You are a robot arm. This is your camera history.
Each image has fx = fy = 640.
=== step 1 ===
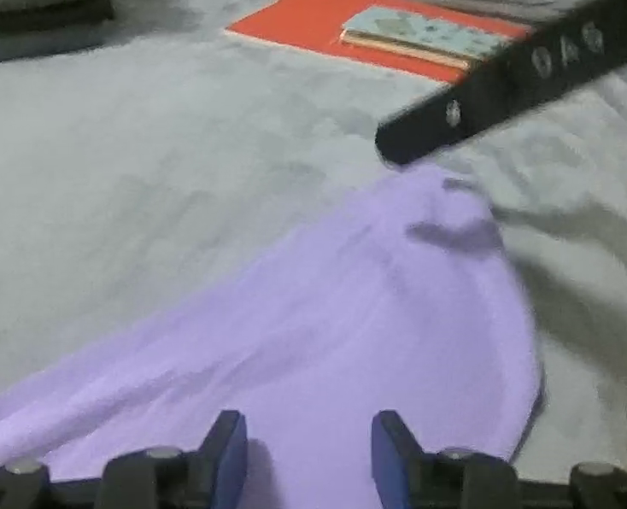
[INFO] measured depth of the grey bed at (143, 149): 12 inches.
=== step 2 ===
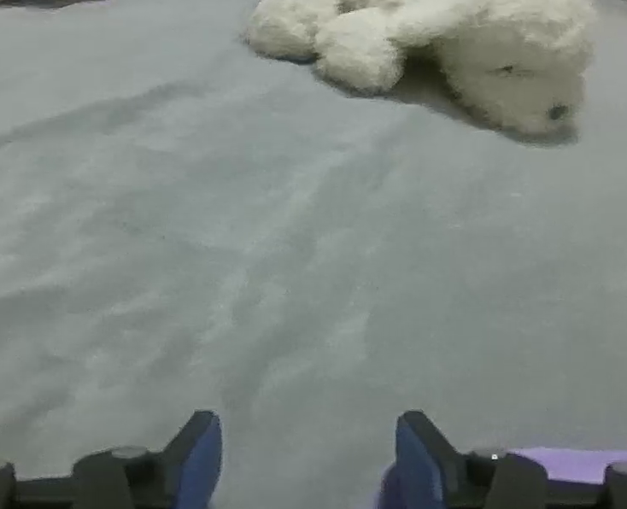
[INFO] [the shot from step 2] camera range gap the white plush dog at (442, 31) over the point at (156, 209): 5 inches.
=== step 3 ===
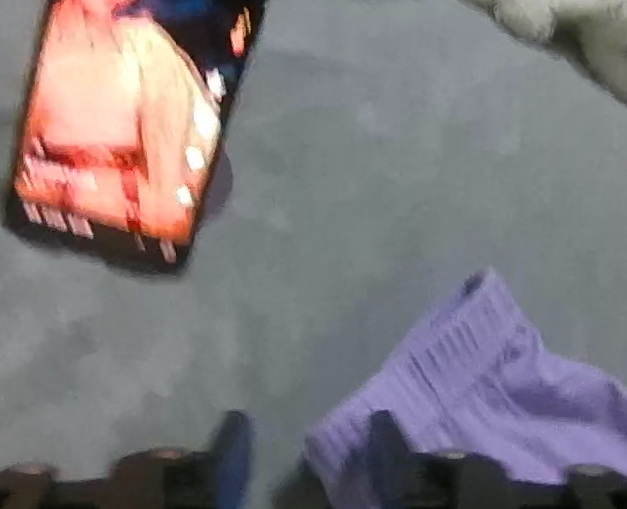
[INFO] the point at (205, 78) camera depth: 8 inches.
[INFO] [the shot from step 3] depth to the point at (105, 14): 8 inches.
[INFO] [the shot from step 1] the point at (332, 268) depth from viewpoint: 9 inches.
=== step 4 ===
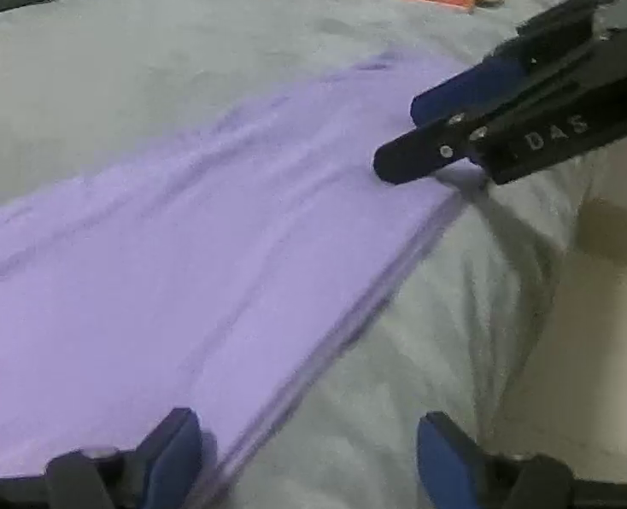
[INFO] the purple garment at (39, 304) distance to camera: 7 inches.
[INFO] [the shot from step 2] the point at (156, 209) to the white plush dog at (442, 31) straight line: 10 inches.
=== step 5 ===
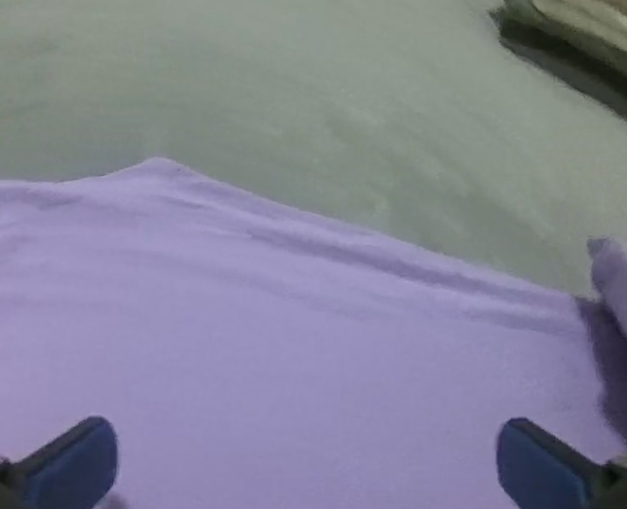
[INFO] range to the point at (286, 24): 17 inches.
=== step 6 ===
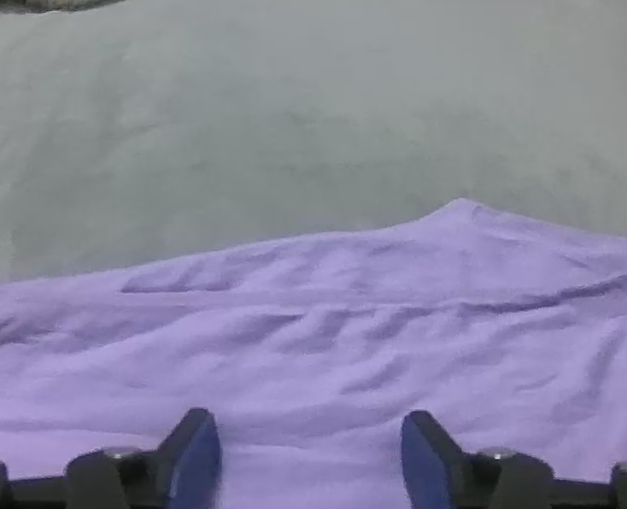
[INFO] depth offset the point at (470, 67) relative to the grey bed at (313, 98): 3 inches.
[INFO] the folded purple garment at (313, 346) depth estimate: 8 inches.
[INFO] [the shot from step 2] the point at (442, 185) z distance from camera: 14 inches.
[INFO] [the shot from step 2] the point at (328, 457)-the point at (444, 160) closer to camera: The point at (328, 457).
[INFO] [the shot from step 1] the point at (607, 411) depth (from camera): 8 inches.
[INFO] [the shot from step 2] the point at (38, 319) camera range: 9 inches.
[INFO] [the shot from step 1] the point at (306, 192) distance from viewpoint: 11 inches.
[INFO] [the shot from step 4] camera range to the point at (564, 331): 33 inches.
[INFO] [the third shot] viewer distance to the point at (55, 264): 8 inches.
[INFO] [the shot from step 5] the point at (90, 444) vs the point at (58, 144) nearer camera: The point at (90, 444).
